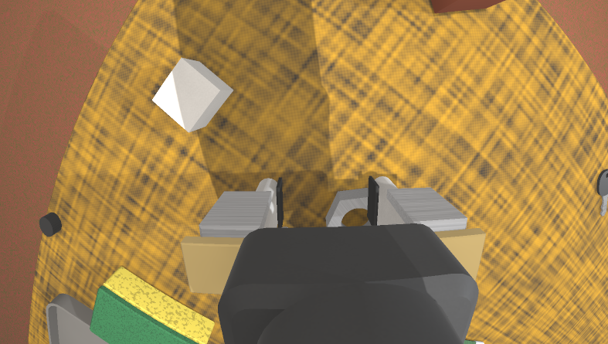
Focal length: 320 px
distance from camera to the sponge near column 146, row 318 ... 186 millimetres
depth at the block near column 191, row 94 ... 154 millimetres
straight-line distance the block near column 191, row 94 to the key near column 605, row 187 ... 319 millimetres
